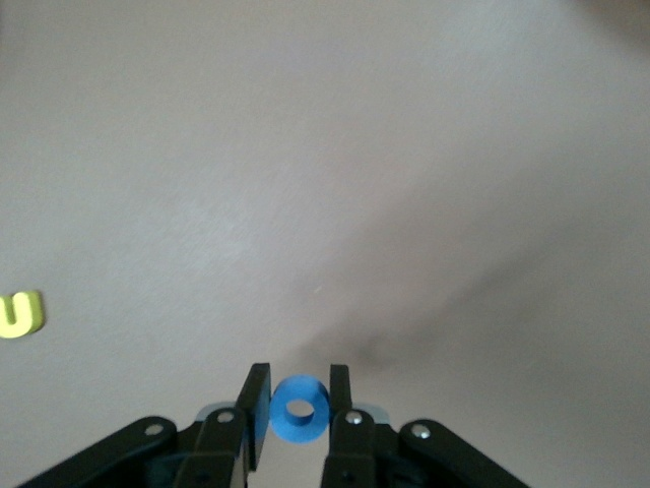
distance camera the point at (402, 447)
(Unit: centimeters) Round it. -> 11 centimeters
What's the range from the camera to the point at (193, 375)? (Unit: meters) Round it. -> 0.23 meters
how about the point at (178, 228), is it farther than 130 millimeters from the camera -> yes
